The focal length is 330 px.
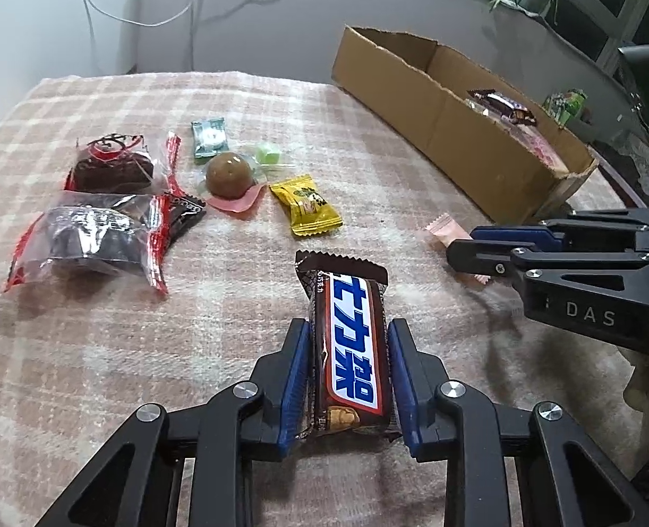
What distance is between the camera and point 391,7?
20.92 inches

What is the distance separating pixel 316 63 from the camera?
2.065 ft

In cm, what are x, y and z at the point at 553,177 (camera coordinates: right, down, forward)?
(14.4, -5.3, 16.5)

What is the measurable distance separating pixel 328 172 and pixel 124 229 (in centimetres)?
13.4

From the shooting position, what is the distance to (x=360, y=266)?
0.456ft

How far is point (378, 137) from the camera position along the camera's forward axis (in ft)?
0.838

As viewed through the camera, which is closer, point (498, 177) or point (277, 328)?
point (277, 328)

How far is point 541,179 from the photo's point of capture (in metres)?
0.172

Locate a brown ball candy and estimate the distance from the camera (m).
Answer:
(229, 175), 0.171 m

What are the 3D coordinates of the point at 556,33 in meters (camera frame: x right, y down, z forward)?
(0.626, -0.626, 0.551)

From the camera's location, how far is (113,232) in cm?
11.6

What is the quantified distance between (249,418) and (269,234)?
0.352 feet

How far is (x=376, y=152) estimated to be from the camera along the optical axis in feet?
0.786

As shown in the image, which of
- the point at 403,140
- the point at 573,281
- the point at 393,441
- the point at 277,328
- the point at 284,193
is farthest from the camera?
the point at 403,140

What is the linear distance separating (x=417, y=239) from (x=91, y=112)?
0.276 meters

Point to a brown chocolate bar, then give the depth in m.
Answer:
[350,343], 0.111 m

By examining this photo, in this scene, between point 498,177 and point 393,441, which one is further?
point 498,177

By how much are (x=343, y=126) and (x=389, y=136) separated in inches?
1.58

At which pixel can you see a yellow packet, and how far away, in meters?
(306, 205), 0.172 meters

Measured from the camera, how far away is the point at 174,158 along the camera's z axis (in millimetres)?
176

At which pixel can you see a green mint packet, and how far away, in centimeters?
[210,136], 20.0 centimeters
